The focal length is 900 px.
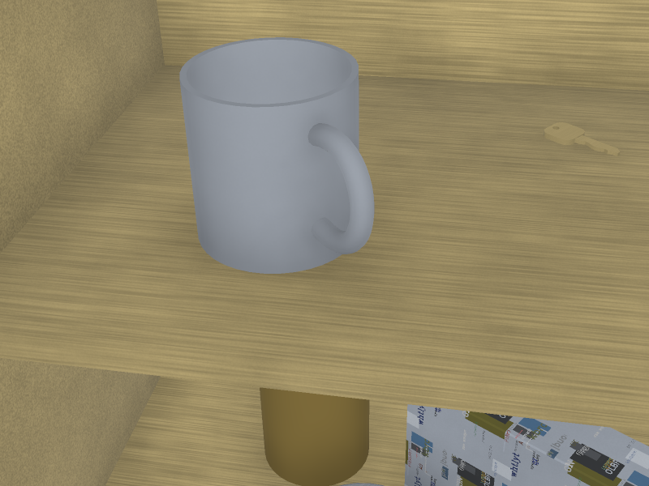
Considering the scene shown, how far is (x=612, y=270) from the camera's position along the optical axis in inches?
15.88

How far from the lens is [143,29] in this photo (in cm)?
57.6

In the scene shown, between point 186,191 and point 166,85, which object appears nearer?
point 186,191

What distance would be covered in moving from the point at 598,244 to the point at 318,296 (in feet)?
0.44

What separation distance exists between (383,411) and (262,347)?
28.1 cm

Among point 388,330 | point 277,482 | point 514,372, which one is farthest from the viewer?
point 277,482

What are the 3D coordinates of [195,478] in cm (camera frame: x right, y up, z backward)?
(-8.3, -15.1, -58.0)

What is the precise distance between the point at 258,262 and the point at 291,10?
0.24m

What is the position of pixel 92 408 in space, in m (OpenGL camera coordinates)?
(-0.140, -0.100, -0.547)

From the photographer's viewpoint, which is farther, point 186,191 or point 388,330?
point 186,191

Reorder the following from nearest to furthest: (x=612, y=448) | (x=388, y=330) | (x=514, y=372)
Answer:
(x=514, y=372)
(x=388, y=330)
(x=612, y=448)

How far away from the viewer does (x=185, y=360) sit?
365 millimetres

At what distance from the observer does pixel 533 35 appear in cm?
55.8

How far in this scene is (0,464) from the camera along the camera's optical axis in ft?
1.45

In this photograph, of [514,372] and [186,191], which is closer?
[514,372]

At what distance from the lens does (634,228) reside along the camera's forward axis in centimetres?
43.2

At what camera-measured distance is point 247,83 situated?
0.43 m

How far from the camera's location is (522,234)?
42.9 cm

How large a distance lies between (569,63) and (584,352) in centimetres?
26.4

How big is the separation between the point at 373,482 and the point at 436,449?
0.237 ft

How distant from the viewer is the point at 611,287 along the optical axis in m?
0.39

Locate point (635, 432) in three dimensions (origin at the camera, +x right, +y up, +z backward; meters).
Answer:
(0.208, -0.127, -0.604)

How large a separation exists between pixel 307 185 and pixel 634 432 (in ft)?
1.12
